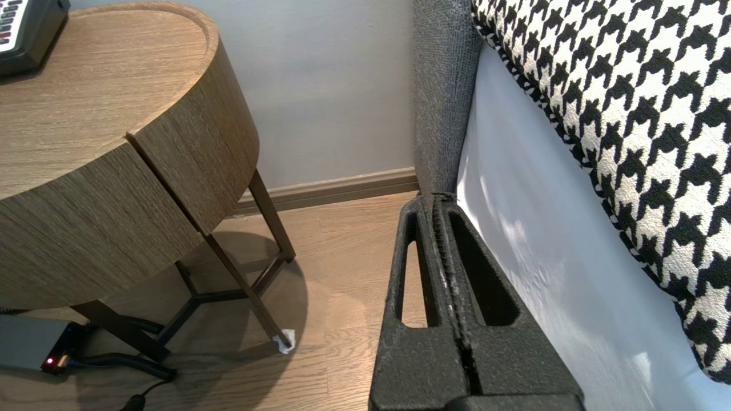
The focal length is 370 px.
far object the surface at (x=99, y=115) vs the surface at (x=330, y=25) ... The surface at (x=330, y=25).
sensor-to-surface at (x=188, y=160) distance ... 37.7 cm.
closer: the surface at (x=123, y=112) or the surface at (x=172, y=25) ... The surface at (x=123, y=112).
depth of the surface at (x=648, y=388) ... 23.8 cm.
the surface at (x=400, y=183) depth estimate ... 105.0 cm.
the surface at (x=188, y=160) ↔ the surface at (x=123, y=112) distance ... 7.2 cm.
distance between the surface at (x=172, y=25) and the surface at (x=648, y=388) ... 59.9 cm.
